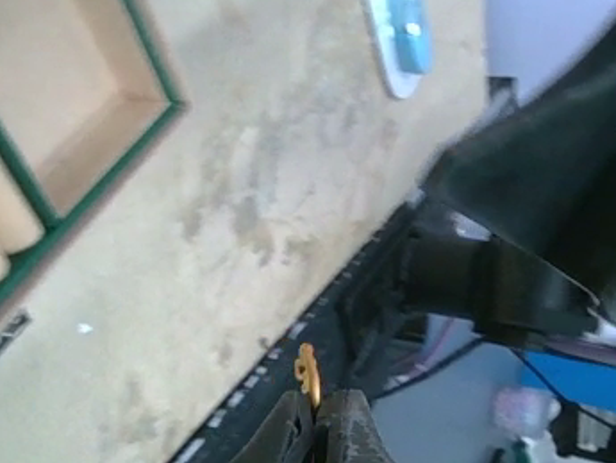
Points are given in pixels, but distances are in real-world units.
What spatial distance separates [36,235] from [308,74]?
26.2cm

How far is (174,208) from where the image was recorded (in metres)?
0.377

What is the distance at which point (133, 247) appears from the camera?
356 mm

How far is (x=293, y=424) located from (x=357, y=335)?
0.432 meters

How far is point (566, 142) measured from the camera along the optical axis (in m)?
0.223

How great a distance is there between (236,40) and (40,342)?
182mm

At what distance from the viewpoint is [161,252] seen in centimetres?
37.4

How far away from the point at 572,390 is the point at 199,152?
2.275 feet

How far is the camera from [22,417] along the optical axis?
0.313 m

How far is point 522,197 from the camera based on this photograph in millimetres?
223

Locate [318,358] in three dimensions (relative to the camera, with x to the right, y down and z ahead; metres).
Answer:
(0.008, 0.085, 0.513)

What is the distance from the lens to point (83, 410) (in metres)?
0.341

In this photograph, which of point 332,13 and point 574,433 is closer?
point 332,13

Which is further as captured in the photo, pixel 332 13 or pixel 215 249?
pixel 332 13

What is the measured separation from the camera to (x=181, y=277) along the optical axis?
15.31 inches

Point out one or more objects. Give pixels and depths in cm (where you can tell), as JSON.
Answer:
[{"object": "counter", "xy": [279, 145], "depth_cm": 44.9}, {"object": "small gold ring", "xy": [309, 372]}]

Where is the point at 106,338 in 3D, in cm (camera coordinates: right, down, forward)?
(-9.0, 4.8, 34.9)

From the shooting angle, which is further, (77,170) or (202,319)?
(202,319)
